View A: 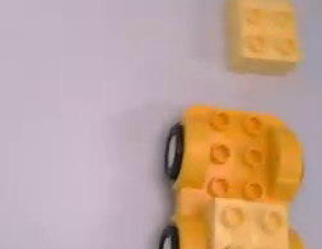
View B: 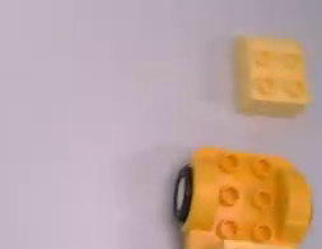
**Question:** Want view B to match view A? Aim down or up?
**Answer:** down

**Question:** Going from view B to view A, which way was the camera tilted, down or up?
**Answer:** down

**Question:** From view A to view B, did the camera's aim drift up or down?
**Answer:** up

